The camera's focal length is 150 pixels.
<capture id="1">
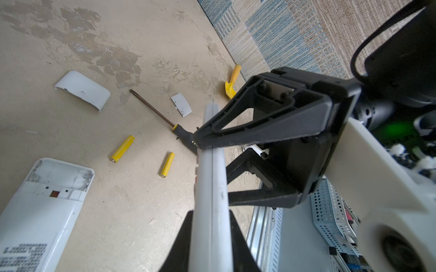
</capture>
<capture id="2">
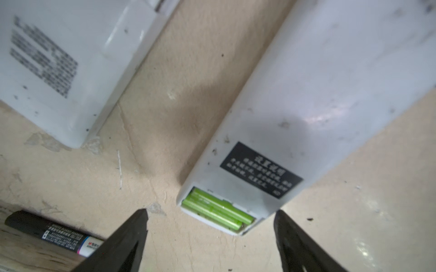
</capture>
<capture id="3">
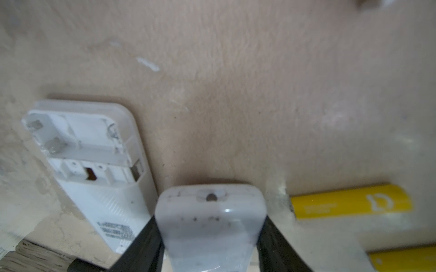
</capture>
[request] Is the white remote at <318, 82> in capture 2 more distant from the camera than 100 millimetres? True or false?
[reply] false
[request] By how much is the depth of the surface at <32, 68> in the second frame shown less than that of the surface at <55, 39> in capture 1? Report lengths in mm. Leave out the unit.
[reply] 150
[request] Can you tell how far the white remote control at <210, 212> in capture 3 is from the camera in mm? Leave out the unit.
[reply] 67
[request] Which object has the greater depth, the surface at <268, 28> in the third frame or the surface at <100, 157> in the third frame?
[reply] surface at <100, 157> in the third frame
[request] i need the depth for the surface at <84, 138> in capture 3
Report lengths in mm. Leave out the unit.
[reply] 83
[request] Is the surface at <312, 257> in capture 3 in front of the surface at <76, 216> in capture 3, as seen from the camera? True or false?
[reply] true
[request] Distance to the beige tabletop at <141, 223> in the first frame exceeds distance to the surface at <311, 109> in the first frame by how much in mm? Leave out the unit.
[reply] 123
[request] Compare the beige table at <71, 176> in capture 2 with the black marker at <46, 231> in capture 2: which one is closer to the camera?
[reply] beige table
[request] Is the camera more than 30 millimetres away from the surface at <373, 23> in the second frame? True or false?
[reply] true
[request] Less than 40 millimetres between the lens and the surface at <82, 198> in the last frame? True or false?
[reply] false
